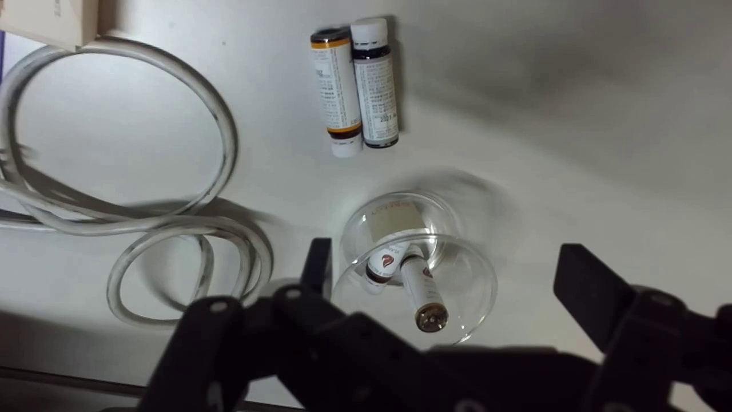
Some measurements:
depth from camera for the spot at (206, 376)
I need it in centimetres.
approx. 8 centimetres
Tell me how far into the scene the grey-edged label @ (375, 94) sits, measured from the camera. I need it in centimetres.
approx. 26 centimetres
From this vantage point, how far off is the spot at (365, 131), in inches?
approx. 11 inches
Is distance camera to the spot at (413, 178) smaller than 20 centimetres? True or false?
false
